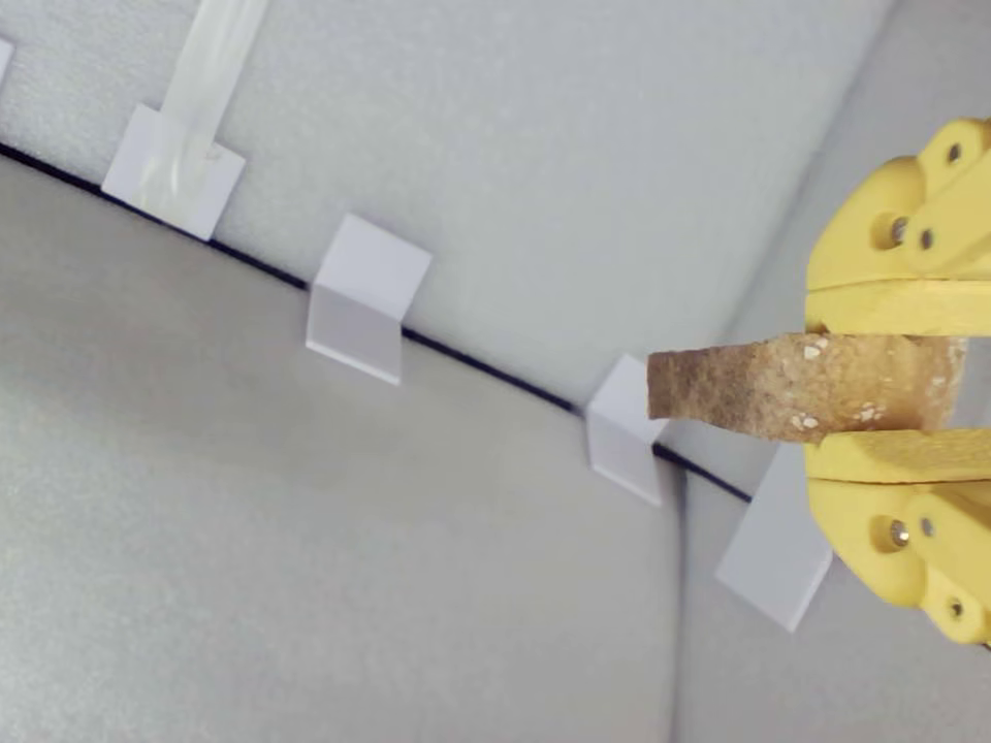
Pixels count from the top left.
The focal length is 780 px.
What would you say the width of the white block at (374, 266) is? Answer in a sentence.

Measured across, the white block at (374, 266) comes to 0.071 metres.

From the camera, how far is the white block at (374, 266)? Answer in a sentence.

The estimated depth of the white block at (374, 266) from the camera is 0.557 metres.

